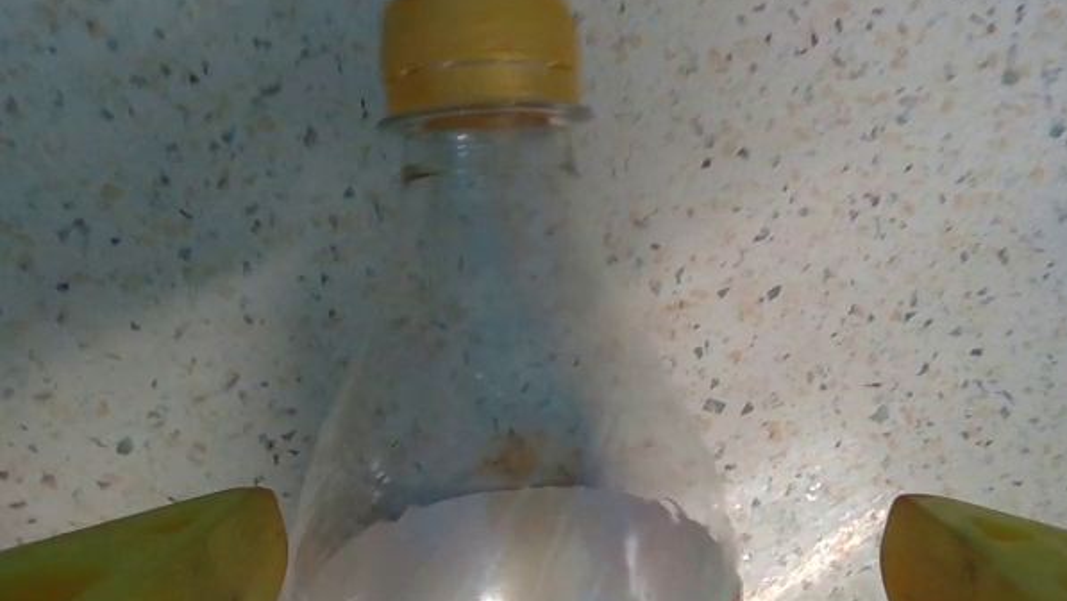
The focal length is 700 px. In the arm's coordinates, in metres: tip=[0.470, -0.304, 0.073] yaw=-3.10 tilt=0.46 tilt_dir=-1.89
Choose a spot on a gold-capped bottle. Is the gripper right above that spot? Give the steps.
Gold-capped bottle: pixel (510, 365)
Spot straight below the gripper: (581, 530)
Gap right in the picture ≈ -0.006 m
Gap up in the picture ≈ 0.013 m
Picture right, in the arm's axes = (cos(yaw), sin(yaw)) = (cos(-3.10), sin(-3.10)) = (-0.999, -0.042)
Picture up, in the arm's axes = (-sin(yaw), cos(yaw)) = (0.042, -0.999)
Move = gap right * picture right + gap up * picture up = -0.006 * (-0.999, -0.042) + 0.013 * (0.042, -0.999) = (0.007, -0.013) m
Target = tip + move = (0.470, -0.304) + (0.007, -0.013) = (0.477, -0.317) m
Distance to move = sqrt(0.007^2 + (-0.013)^2) = 0.015 m
Lined up (within 0.02 m)? 0.015 < 0.02, so yes
